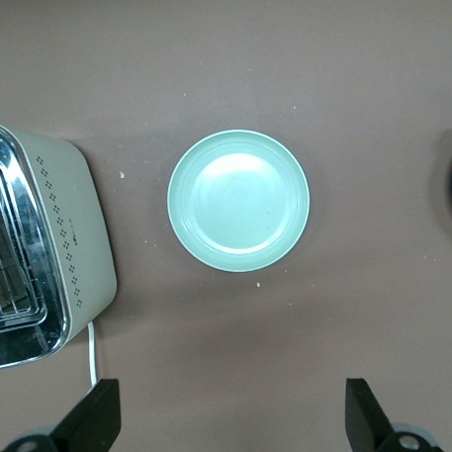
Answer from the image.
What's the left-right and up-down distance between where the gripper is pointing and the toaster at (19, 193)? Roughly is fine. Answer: left: 9 in, up: 4 in
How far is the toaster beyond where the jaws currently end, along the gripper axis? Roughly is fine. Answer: 8 in
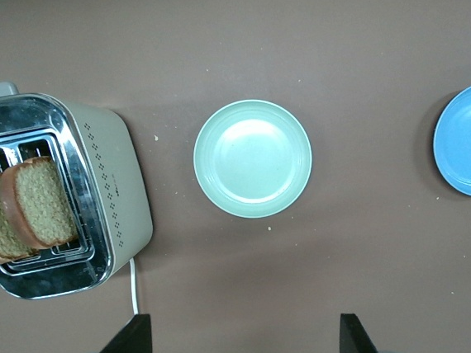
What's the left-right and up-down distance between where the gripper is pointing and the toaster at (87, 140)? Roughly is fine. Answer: left: 8 in, up: 5 in
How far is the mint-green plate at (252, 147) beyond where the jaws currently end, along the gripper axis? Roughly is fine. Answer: 16 in
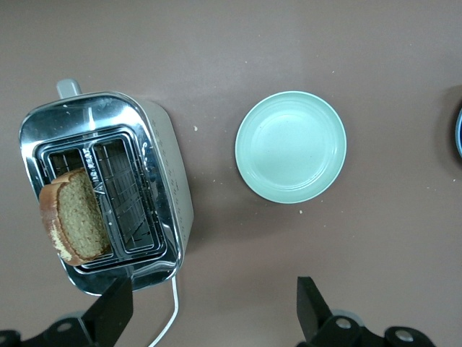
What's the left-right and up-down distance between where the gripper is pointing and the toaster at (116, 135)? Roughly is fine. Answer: left: 5 in, up: 4 in
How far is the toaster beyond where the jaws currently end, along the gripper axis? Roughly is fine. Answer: 6 in
